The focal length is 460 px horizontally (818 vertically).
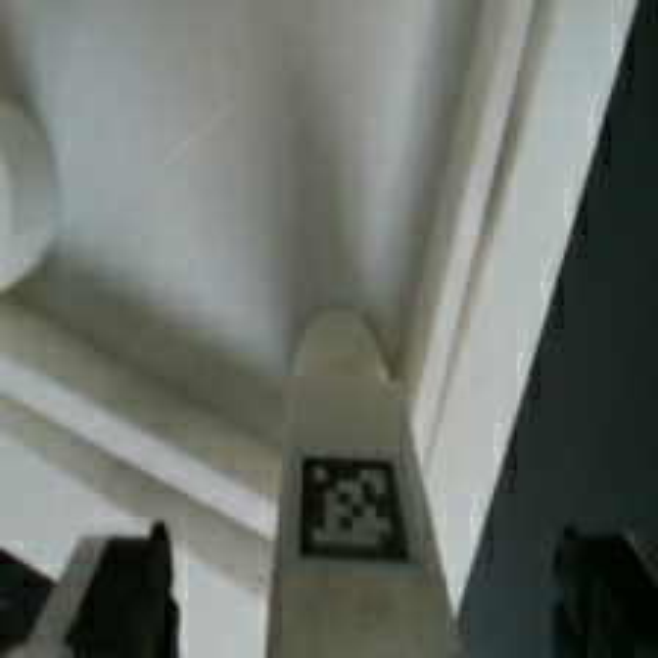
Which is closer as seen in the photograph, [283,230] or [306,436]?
[306,436]

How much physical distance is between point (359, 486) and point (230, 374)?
75mm

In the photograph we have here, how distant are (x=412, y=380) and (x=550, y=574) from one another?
79 millimetres

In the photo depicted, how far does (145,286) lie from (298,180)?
2.14 inches

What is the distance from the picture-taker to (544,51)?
12.8 centimetres

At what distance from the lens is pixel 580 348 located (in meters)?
0.168

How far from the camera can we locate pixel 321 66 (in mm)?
151

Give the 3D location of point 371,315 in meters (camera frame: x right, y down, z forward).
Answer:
(0.013, -0.002, 0.161)

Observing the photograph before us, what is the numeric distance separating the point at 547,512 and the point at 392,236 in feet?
0.277

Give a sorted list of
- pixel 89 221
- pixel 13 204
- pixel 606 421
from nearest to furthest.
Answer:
pixel 13 204 < pixel 89 221 < pixel 606 421

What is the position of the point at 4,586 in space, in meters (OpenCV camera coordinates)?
(-0.118, 0.053, 0.165)

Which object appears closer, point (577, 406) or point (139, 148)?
point (139, 148)

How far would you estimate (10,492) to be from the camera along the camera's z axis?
0.438ft

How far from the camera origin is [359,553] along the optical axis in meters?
0.085

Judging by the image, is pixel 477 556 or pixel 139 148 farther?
pixel 477 556

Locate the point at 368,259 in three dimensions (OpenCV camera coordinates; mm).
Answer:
(12, -12, 158)

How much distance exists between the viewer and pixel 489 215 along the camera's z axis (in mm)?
132

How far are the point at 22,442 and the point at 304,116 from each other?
3.92 inches

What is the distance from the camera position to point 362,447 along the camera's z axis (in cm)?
10.4

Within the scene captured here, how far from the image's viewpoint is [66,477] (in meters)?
0.134

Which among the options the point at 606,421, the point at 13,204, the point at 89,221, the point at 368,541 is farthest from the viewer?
the point at 606,421

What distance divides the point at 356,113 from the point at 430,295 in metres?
0.042

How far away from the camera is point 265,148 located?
0.501ft
